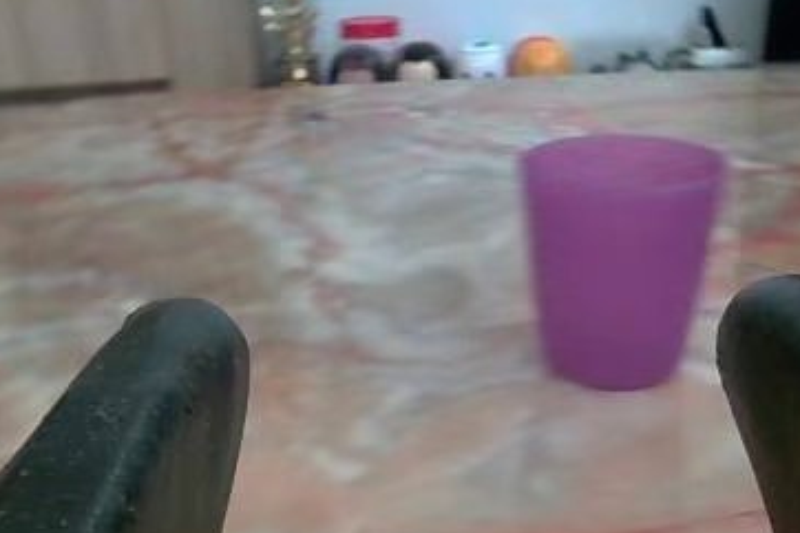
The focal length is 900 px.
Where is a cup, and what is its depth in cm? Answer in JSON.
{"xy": [646, 255], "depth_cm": 30.0}
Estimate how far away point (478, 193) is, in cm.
57.0
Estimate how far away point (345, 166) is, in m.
0.641
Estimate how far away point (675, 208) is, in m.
0.292
